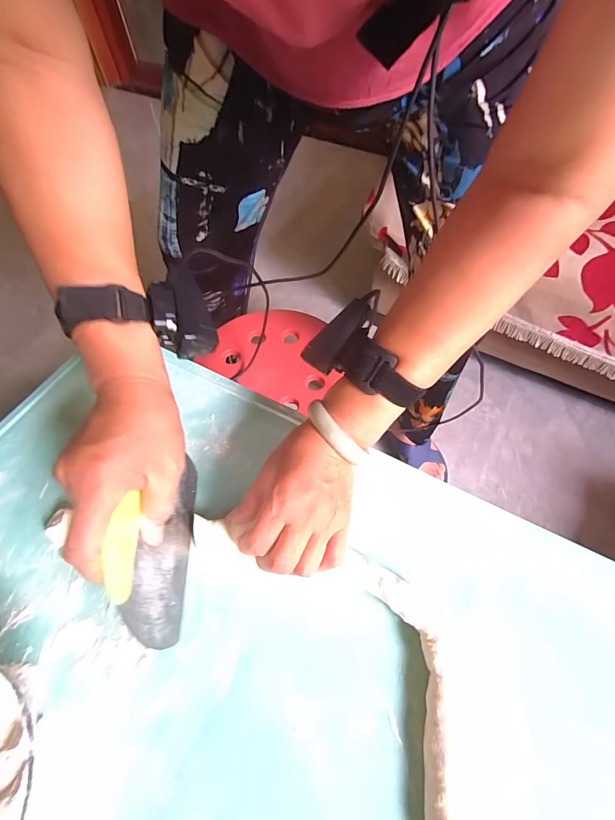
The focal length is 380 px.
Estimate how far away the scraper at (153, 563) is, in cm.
29.0
